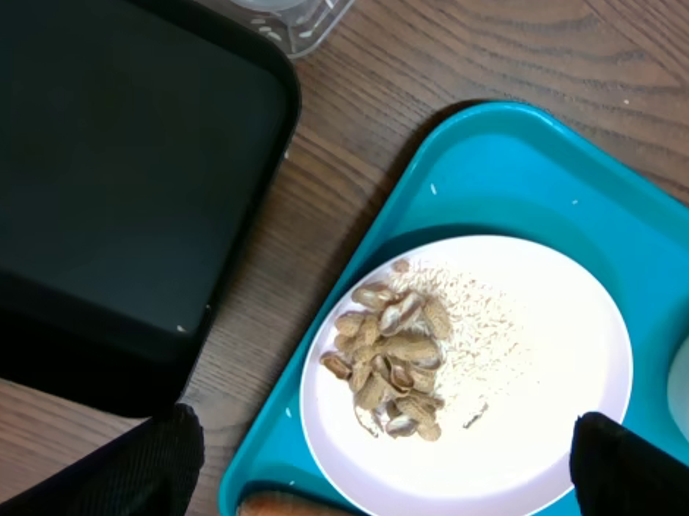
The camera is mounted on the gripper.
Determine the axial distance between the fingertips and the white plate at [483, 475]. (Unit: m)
0.138 m
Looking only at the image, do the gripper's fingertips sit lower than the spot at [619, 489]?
no
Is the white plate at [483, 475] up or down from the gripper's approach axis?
down
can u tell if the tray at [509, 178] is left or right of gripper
right
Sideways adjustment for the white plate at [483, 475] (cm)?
right 6.0 cm
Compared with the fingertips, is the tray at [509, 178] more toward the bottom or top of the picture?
top
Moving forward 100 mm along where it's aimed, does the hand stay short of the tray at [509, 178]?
yes
